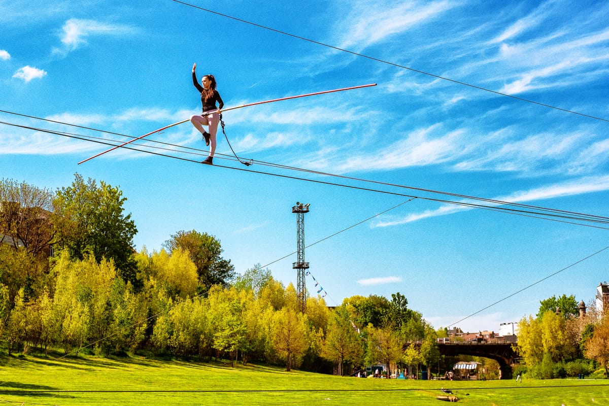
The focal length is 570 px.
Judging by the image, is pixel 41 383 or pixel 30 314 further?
pixel 30 314

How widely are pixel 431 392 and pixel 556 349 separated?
47739 millimetres

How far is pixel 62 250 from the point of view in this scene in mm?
58094

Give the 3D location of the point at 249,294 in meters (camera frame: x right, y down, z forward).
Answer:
(-7.21, 12.11, 74.88)

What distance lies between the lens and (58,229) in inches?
2288

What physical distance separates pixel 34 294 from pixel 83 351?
21.8 feet

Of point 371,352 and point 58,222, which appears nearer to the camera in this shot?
point 58,222

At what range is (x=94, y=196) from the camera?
6169 centimetres

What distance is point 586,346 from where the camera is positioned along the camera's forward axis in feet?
224

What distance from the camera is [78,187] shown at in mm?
61906

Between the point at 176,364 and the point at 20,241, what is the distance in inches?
1342

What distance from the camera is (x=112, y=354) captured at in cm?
4950

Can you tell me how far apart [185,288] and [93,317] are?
22016 millimetres

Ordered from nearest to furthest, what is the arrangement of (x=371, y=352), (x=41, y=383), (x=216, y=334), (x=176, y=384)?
(x=41, y=383), (x=176, y=384), (x=216, y=334), (x=371, y=352)

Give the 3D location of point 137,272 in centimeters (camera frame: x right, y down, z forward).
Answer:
(-1890, 786, 6425)

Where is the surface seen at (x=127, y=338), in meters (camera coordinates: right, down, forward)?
(-15.89, 12.20, 50.91)

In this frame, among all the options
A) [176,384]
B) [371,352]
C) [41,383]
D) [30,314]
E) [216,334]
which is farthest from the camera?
[371,352]

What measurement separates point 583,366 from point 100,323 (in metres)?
55.7

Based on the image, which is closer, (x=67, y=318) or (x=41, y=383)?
(x=41, y=383)

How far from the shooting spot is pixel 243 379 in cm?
4278

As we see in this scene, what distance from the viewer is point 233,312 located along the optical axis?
198ft

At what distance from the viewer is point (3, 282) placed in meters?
47.1

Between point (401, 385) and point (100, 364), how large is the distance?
23859 millimetres
